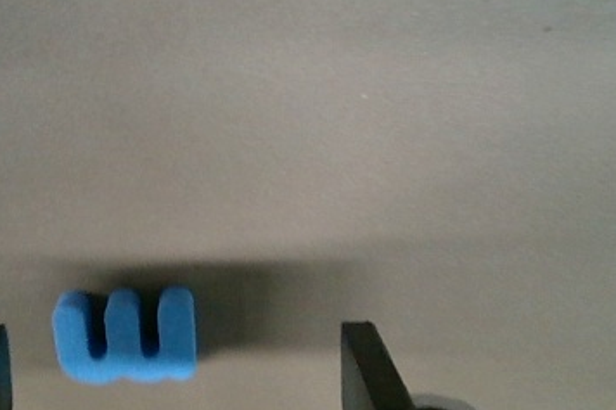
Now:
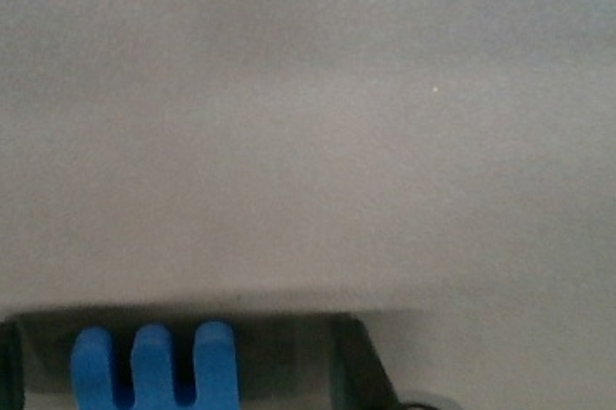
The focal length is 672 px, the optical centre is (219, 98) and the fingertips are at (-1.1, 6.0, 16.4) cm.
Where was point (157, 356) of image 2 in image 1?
[129, 318]
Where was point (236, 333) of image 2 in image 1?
[197, 296]
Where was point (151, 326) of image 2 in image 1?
[124, 290]
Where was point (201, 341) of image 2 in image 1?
[167, 303]
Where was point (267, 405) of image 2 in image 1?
[221, 352]
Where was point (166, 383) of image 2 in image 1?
[135, 338]
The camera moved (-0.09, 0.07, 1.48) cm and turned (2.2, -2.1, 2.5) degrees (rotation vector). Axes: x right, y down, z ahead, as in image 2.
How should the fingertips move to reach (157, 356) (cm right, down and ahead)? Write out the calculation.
Same point in image 1: (129, 318)
Lens distortion: small
Without the rotation = (129, 318) rotated by (-2.2, 2.1, -2.5) degrees = (163, 349)
Disparity in y = 349 - 356 = -7 px, too small to triangulate
Depth by eye ≈ 14.3 cm
Right of the camera = (x - centre x) · depth / focal length = (157 - 219) · 14.3 / 672 = -1.3 cm
Down from the camera = (y - centre y) · depth / focal length = (356 - 98) · 14.3 / 672 = 5.5 cm
Offset = (right, down, depth) - fingertips = (-1.3, 5.5, 14.3) - (-1.1, 6.0, 16.4) = (-0.2, -0.5, -2.1) cm
Would closing now pinch that exact spot? yes
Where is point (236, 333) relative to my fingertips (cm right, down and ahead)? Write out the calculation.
Same point in image 1: (197, 296)
Lens distortion: small
Without the rotation = (197, 296) rotated by (-2.2, 2.1, -2.5) degrees = (231, 325)
Disparity in y = 325 - 333 = -8 px, too small to triangulate
Depth by eye ≈ 15.2 cm
Right of the camera = (x - centre x) · depth / focal length = (236 - 219) · 15.2 / 672 = 0.4 cm
Down from the camera = (y - centre y) · depth / focal length = (333 - 98) · 15.2 / 672 = 5.3 cm
Offset = (right, down, depth) - fingertips = (0.4, 5.3, 15.2) - (-1.1, 6.0, 16.4) = (1.5, -0.7, -1.2) cm
Would closing now pinch that exact spot? yes
